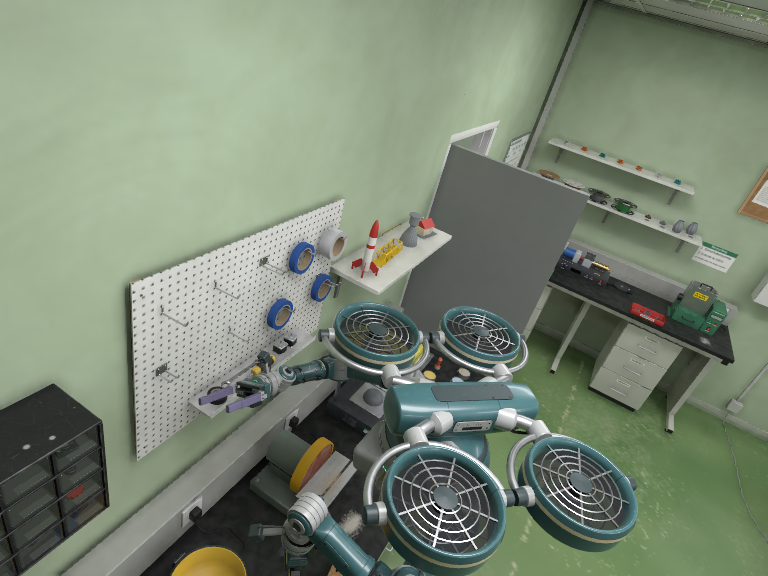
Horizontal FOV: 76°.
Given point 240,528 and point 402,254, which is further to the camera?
point 402,254

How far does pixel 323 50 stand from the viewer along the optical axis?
1374mm

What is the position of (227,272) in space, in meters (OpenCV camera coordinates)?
(-0.447, -0.044, 1.406)

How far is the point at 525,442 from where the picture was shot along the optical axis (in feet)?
3.693

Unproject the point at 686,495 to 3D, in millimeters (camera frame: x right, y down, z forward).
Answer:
(2265, 1554, 3687)

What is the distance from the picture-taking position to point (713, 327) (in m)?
3.947

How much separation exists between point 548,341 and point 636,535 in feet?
6.819

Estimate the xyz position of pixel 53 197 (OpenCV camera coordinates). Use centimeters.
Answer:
(-59.8, -16.4, 89.1)

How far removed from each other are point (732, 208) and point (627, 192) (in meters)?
0.784

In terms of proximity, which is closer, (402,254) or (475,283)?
(402,254)

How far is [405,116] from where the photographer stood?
6.645 feet

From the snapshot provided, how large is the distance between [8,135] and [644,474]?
14.071 feet

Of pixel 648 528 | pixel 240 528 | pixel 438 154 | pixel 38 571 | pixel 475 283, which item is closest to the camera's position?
pixel 38 571

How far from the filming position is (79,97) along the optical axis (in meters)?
0.852

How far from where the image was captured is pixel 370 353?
3.994 ft

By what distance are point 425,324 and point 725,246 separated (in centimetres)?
276.4

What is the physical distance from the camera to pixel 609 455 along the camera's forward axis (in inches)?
151.54

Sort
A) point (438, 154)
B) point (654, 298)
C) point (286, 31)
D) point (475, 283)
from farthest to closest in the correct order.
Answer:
point (654, 298)
point (475, 283)
point (438, 154)
point (286, 31)

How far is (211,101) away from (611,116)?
3.944 metres

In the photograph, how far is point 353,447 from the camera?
2189mm

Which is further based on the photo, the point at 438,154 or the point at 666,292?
the point at 666,292

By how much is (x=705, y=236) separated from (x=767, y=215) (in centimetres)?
43.3

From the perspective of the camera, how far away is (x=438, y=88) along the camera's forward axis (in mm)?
2194
